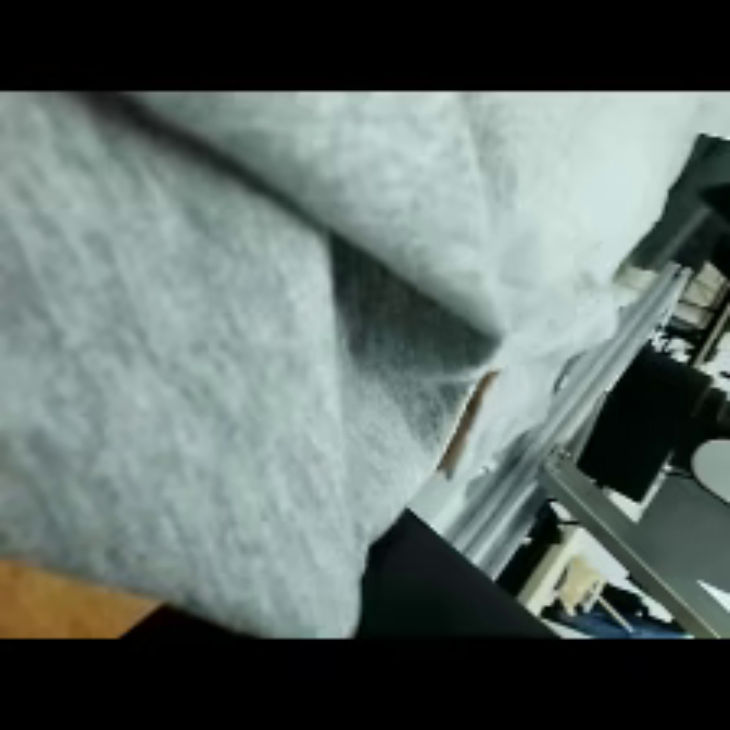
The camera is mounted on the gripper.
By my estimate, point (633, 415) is 705 millimetres from the camera.
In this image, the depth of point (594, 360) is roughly 691 millimetres.
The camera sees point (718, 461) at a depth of 667 millimetres.
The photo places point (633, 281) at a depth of 643 millimetres.
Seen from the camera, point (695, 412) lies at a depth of 681 millimetres.
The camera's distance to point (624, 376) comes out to 710 millimetres.
